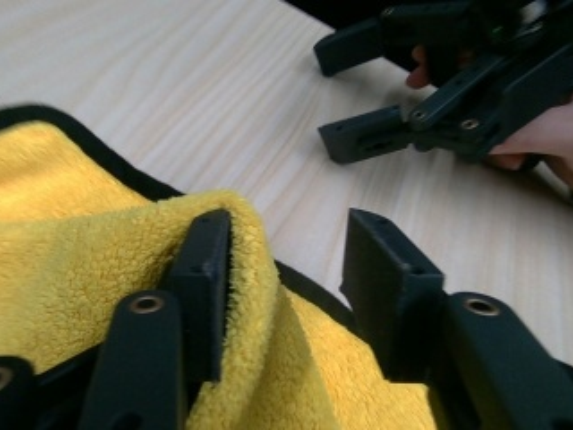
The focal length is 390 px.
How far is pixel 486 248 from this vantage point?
216 millimetres

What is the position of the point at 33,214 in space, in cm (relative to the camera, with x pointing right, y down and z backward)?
(-9.6, 0.0, -14.0)

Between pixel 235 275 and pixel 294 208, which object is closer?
pixel 235 275

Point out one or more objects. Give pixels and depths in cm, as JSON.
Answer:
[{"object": "yellow cloth", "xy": [9, 233], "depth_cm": 10.8}]

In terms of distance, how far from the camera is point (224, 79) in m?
0.228

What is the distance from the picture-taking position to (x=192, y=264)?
2.85 inches

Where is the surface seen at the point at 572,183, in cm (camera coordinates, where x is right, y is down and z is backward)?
(17.2, -1.9, -24.9)

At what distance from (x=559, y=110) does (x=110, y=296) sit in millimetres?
216

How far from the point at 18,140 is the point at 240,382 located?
0.439 ft

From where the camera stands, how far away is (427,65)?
24.3cm

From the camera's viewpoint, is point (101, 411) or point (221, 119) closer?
point (101, 411)

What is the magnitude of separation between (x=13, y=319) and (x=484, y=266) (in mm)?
206

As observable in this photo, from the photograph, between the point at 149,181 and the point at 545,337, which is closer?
the point at 149,181

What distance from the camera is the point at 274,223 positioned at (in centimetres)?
17.9

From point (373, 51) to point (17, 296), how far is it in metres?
0.235

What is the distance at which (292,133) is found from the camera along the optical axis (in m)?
0.221

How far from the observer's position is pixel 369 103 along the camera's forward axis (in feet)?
0.867

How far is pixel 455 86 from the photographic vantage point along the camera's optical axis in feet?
0.598
